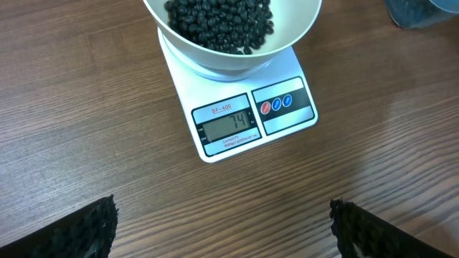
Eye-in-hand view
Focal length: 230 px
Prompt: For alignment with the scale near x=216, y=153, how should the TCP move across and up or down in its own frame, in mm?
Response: The gripper should go 15 mm left and 64 mm down.

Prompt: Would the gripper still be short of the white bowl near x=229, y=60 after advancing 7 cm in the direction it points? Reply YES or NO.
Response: YES.

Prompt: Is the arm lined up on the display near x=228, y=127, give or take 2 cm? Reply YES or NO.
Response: NO.

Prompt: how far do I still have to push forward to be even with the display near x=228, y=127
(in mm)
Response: 164 mm from the fingertips.

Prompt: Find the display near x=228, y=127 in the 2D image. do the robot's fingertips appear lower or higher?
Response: In the 2D image, the robot's fingertips appear lower than the display near x=228, y=127.

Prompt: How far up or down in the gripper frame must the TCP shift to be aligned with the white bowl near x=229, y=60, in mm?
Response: You'd move 39 mm up.

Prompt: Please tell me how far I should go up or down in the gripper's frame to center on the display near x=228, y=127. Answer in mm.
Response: It's 40 mm down.

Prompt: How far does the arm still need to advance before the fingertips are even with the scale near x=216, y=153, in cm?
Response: Looks like 14.7 cm.

